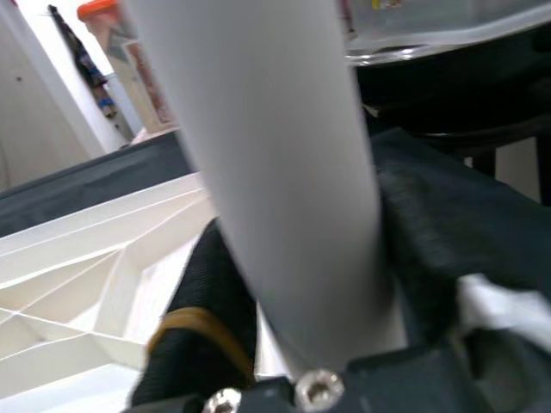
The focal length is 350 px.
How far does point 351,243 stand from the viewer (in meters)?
0.064

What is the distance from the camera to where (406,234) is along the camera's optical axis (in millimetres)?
62

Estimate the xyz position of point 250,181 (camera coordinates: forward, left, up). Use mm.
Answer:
(58, 4, 3)

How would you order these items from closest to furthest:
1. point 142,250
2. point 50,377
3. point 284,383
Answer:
point 284,383 < point 50,377 < point 142,250

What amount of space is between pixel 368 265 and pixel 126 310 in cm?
19.6

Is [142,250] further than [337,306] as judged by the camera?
Yes

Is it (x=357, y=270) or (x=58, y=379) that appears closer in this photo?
(x=357, y=270)

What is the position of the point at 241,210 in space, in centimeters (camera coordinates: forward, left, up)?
(6.1, 0.6, -0.1)

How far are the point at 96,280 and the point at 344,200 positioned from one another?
9.24 inches

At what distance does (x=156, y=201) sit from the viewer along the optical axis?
1.086ft

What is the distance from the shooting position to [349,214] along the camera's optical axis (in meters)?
0.062

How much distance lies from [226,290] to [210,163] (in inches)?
0.99

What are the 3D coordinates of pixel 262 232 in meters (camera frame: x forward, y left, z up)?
(0.061, 0.002, -0.005)

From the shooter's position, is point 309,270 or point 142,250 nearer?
point 309,270

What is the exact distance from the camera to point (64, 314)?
23.4 cm

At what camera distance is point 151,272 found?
25.7 cm

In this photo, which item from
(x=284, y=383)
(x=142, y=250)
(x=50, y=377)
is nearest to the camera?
(x=284, y=383)

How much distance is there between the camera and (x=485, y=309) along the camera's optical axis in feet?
0.206

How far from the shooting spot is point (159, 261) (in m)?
0.266

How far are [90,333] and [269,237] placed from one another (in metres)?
0.164

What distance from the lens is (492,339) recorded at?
0.062 m
